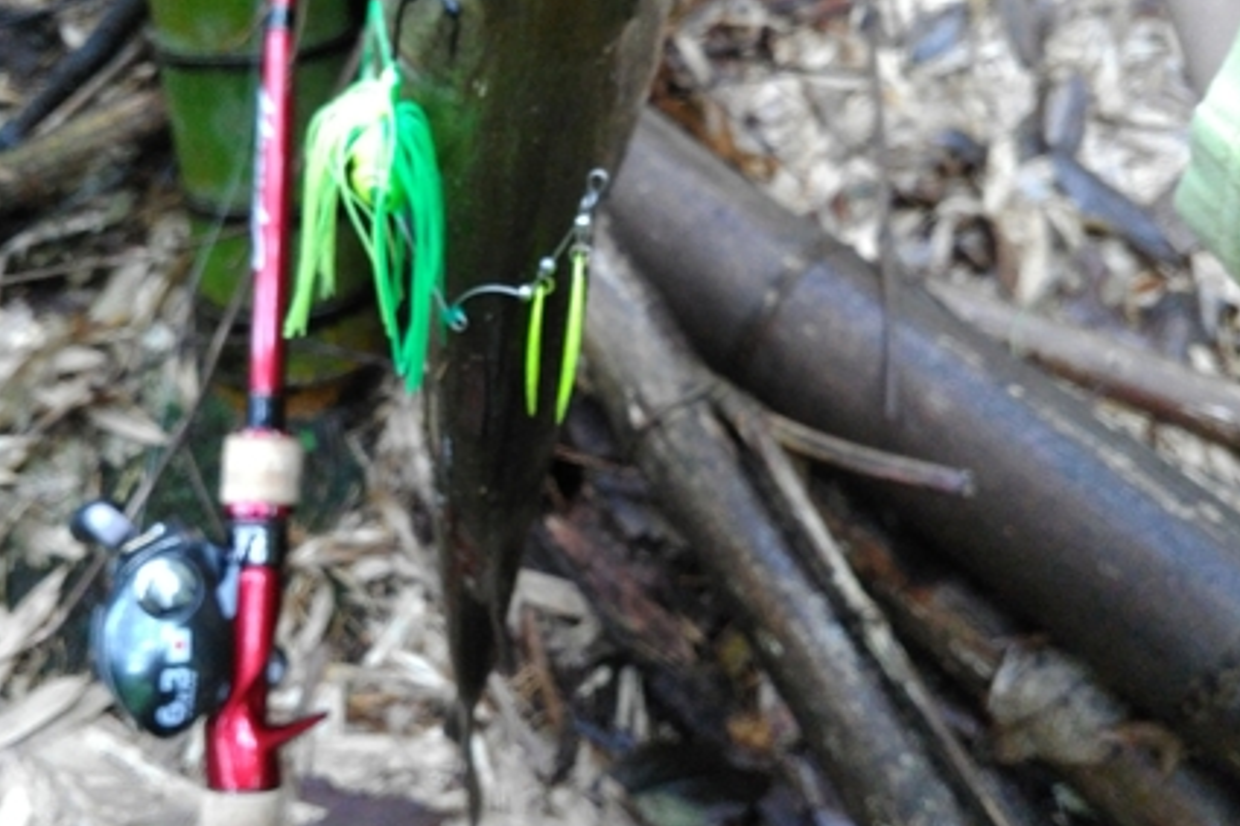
Q: Would the fishing lure at pixel 374,202 go between two walls 0.8 inches apart? Write 1 for yes and 0 for no.
A: 0
